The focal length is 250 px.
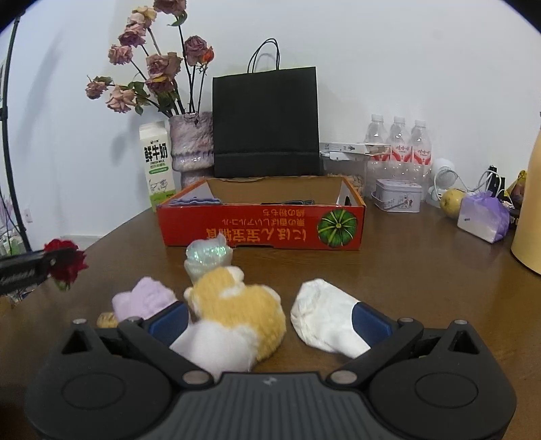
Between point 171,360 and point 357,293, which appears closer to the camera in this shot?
point 171,360

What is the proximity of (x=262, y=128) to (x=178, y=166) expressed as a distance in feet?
0.762

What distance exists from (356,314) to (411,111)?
2.178 ft

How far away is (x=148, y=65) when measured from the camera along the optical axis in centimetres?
39.9

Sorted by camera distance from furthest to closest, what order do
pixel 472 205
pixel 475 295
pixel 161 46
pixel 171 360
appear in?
pixel 161 46
pixel 472 205
pixel 475 295
pixel 171 360

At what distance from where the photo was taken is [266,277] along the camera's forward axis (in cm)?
32.0

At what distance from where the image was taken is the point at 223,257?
273mm

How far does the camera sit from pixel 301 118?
0.504 metres

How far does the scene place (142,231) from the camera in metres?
0.492

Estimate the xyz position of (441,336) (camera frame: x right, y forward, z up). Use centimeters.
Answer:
(6.3, 7.3, -3.4)

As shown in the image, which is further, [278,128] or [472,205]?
[278,128]

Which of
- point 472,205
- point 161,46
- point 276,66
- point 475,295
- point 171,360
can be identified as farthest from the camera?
point 161,46

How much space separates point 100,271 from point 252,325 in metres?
0.316

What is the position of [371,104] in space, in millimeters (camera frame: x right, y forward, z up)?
(266, 556, 373)

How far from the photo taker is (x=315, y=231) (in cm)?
36.3

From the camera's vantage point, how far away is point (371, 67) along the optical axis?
0.507 meters

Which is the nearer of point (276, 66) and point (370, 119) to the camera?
point (276, 66)

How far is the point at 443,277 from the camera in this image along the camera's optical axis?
11.31 inches

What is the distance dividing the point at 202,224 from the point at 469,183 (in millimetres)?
753

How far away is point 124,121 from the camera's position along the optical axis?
2.231 feet

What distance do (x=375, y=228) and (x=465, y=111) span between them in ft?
1.683

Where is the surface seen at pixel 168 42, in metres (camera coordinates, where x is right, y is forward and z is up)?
(-0.320, 0.544, 0.628)

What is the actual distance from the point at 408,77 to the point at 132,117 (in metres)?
0.859
